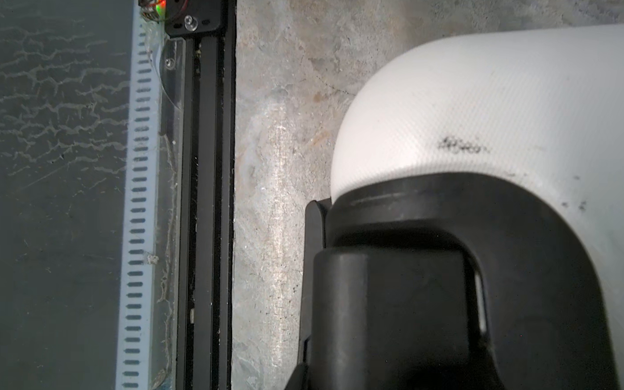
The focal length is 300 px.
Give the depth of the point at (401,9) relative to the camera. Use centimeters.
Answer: Roughly 32.6 cm.
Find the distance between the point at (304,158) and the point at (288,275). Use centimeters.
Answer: Roughly 11.7 cm.
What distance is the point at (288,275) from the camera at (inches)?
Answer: Roughly 12.4 in.
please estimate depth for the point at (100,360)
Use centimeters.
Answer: Roughly 35.1 cm.
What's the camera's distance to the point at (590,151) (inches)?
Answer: Roughly 2.8 in.
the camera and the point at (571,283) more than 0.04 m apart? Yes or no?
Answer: Yes.
